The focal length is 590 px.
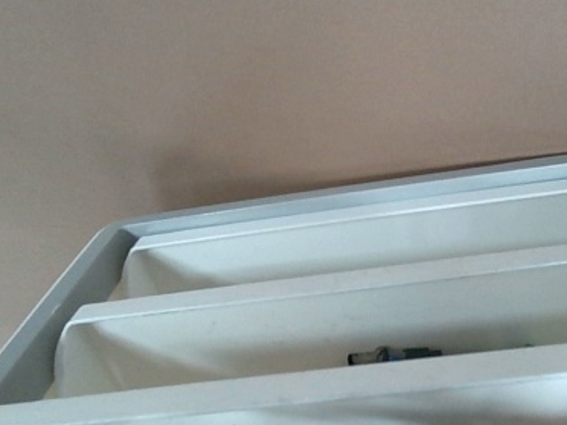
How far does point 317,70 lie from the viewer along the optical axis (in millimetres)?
281

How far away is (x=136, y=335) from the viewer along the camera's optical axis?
0.815ft

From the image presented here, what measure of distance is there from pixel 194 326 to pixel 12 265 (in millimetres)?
178

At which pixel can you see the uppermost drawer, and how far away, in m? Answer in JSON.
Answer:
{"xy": [407, 372], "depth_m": 0.162}

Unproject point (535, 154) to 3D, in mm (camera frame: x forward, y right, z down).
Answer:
(277, 123, -29)

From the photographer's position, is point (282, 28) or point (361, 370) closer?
point (361, 370)

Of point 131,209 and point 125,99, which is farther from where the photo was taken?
point 131,209

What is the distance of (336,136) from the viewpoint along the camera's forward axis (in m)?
0.294

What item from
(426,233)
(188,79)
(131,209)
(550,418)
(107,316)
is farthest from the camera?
(131,209)

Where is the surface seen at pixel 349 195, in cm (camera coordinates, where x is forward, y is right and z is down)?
(28.9, 3.3, -0.8)

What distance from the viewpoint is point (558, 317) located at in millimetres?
208

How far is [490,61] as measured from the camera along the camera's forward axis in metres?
0.263

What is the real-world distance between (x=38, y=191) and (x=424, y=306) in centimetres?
22.7

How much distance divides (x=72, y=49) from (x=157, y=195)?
0.080 meters

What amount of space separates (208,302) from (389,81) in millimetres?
130

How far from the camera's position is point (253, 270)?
11.71 inches

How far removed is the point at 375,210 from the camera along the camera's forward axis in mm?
280

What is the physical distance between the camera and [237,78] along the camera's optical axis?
0.956 feet
